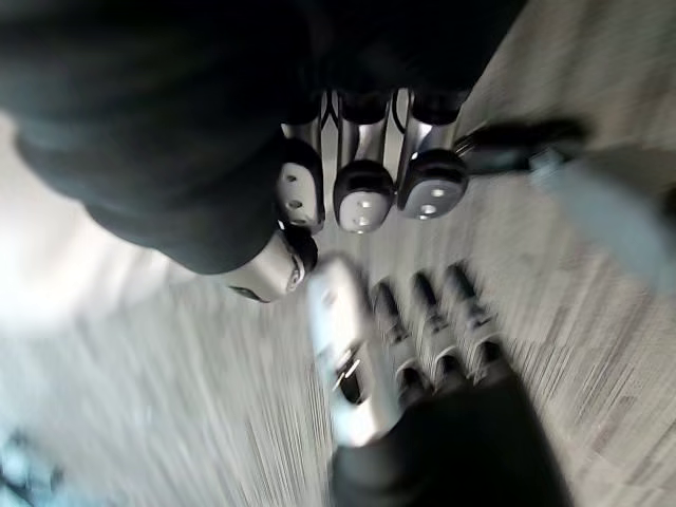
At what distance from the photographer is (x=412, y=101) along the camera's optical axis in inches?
3.73

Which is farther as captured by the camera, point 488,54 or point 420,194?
point 420,194

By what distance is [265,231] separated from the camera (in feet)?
0.292

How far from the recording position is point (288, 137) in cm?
9.5

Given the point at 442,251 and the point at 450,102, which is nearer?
the point at 450,102

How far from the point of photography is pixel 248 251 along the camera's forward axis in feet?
0.292

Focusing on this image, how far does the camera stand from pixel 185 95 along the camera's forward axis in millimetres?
50

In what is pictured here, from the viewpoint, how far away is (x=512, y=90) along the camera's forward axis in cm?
50.7

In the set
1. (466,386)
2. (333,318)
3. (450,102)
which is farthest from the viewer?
(466,386)

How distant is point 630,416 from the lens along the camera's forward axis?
2.588 feet

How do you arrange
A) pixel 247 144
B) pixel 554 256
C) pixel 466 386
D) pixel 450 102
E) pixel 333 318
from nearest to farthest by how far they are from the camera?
1. pixel 247 144
2. pixel 450 102
3. pixel 333 318
4. pixel 466 386
5. pixel 554 256

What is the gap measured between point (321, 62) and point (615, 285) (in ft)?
2.742

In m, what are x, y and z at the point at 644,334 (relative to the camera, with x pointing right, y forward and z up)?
(0.692, 0.690, -0.150)

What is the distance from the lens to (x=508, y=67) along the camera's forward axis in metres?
0.494

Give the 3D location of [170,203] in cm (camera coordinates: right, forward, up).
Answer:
(-3.3, 6.6, 1.3)

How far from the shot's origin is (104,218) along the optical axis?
69mm

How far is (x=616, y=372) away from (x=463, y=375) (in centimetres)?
83.4

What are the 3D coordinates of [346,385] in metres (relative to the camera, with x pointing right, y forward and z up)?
(0.007, 0.125, -0.047)

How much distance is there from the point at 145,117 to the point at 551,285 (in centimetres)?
79.1

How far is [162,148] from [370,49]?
42 mm

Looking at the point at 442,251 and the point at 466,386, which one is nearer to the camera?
the point at 466,386

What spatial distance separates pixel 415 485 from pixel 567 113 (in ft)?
2.031

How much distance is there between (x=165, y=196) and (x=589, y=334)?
0.898m
